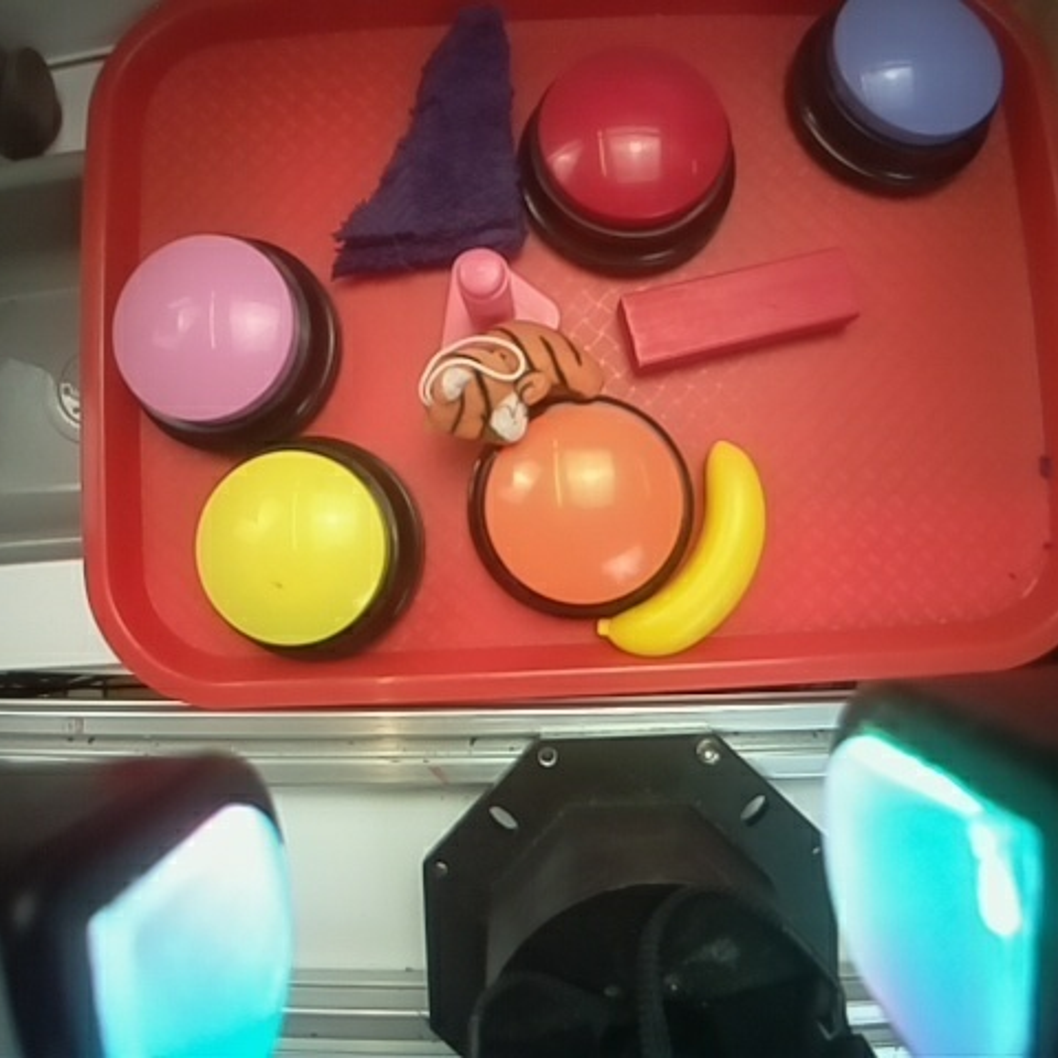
Measured from the camera, the orange button is 10.0 in away.
The real-world width of the orange button is close to 3.1 in.
The depth of the tiger is 9.3 in.
